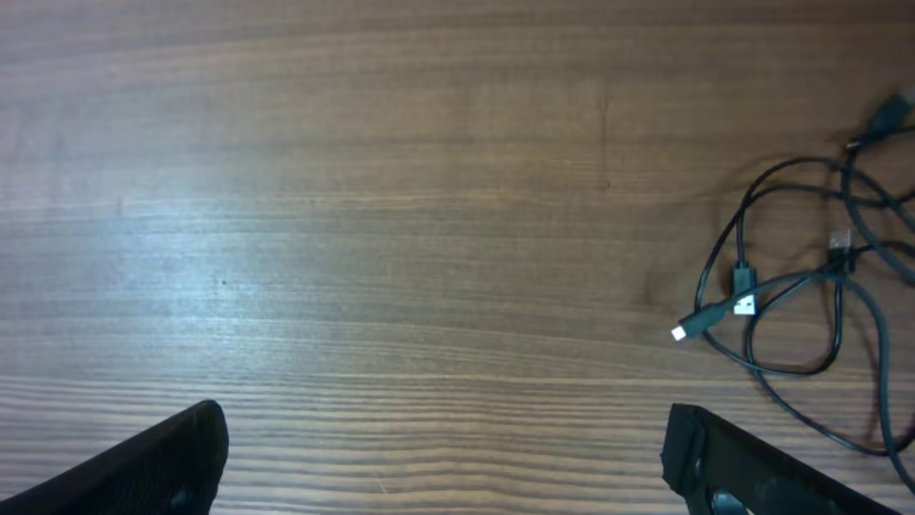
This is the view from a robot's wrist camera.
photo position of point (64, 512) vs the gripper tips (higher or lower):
lower
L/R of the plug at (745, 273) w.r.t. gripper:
right
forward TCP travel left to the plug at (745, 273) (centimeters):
20.0
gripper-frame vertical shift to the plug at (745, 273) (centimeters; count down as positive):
6.5
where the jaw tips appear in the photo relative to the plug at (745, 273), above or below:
below
